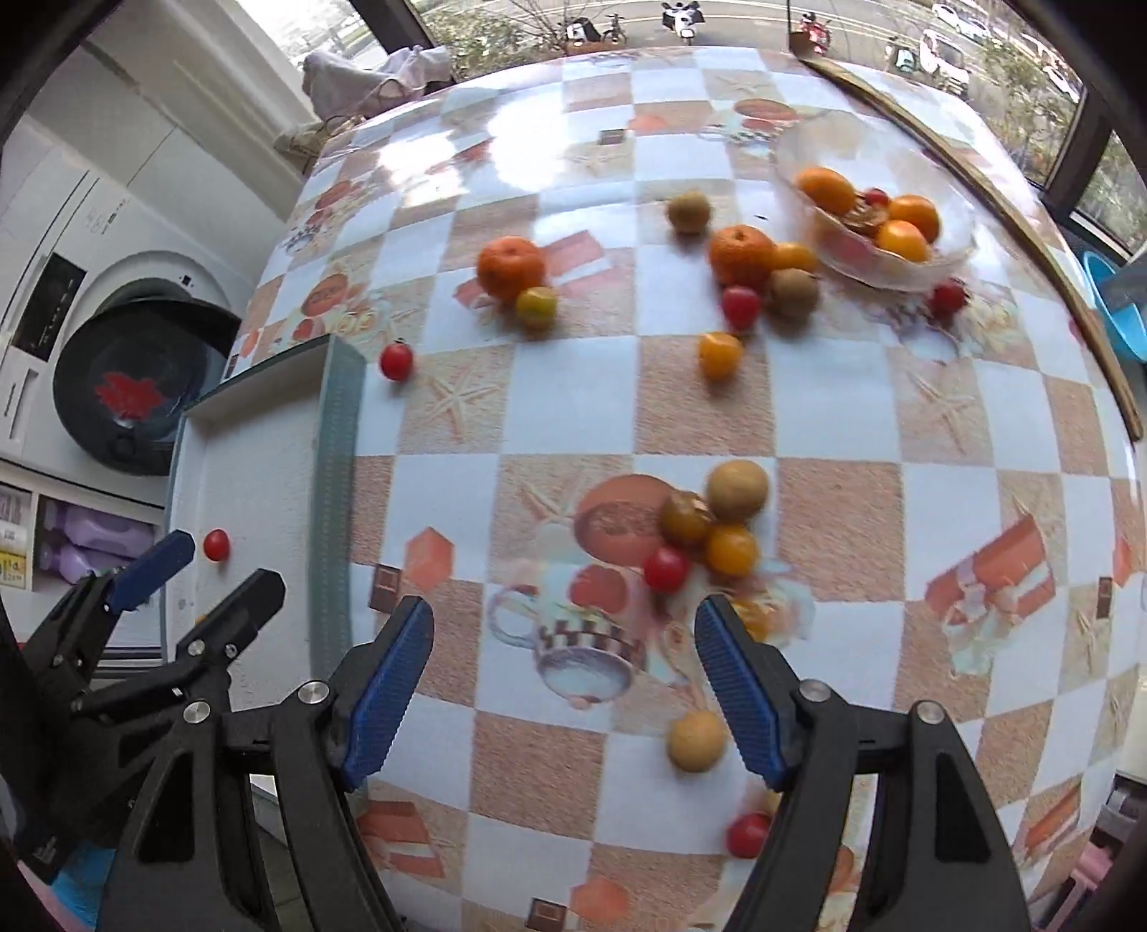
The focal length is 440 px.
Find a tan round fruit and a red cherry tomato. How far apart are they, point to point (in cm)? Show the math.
Tan round fruit: at (699, 735), depth ~ 14.6 cm
Red cherry tomato: at (667, 568), depth ~ 17.0 cm
Difference in the image plane ~ 6.6 cm
Depth difference = 17.0 - 14.6 = 2.4 cm
Distance = sqrt(difference in the image plane**2 + depth difference**2) = sqrt(6.6**2 + 2.4**2) = 7.0 cm
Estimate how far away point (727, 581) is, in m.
0.175
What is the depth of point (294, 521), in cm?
24.5
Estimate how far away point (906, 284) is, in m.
0.152
